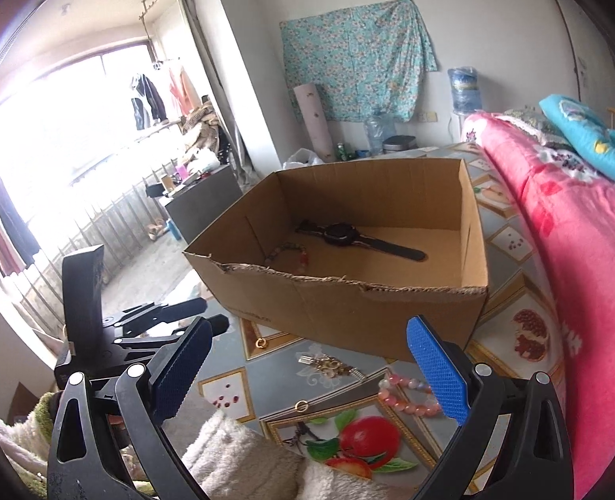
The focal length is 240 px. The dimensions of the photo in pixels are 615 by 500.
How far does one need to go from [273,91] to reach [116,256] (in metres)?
2.161

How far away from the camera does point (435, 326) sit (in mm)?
146

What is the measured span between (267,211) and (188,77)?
2.584 metres

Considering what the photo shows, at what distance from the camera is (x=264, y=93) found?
1.663 meters

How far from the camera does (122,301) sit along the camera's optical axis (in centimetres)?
140.9

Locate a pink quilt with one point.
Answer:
(561,250)

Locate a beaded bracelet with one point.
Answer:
(292, 255)

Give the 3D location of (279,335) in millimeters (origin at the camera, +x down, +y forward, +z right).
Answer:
(99, 270, -33)

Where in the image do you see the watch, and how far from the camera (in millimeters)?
(343, 236), 358 millimeters

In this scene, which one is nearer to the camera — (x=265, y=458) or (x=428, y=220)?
(x=265, y=458)

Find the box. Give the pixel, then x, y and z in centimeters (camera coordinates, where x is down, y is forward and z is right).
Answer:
[343, 304], at (4.0, 17.4, 2.7)

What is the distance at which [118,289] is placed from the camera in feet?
5.161

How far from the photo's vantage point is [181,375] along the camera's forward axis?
7.3cm

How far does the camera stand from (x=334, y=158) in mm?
2118

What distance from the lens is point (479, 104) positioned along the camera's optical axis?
1288 mm

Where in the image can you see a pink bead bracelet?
[406,395]

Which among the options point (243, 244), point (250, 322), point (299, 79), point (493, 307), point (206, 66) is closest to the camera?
point (493, 307)

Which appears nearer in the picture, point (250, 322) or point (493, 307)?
point (493, 307)

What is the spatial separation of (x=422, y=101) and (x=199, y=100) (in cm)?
221.1

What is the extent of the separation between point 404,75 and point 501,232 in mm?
1983

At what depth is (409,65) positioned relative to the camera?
4.757 ft

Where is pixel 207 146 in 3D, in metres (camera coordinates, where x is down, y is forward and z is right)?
(-0.888, 1.837, -0.863)
